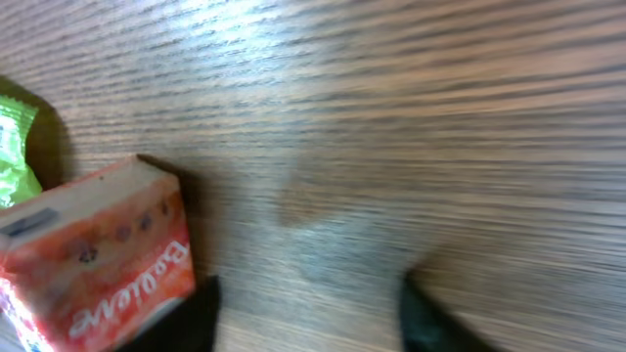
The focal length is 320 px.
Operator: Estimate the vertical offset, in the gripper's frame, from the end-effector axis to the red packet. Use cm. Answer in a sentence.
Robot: In the wrist view, the vertical jog that puts the tool tip in line with the red packet is 1.0 cm up.
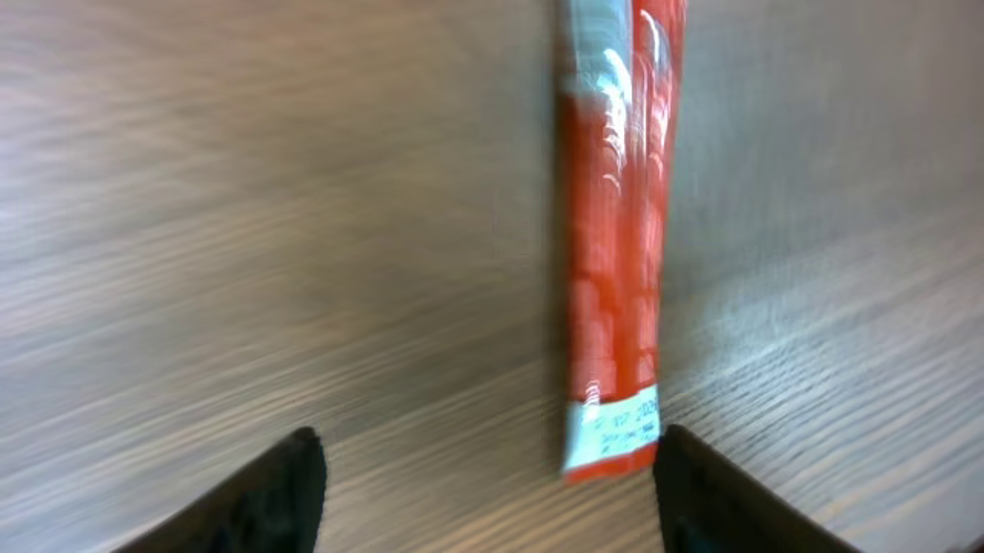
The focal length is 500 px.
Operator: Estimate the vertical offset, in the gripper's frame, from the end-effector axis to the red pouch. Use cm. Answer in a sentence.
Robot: In the wrist view, the vertical jog that puts the tool tip in line with the red pouch is 5.9 cm up.
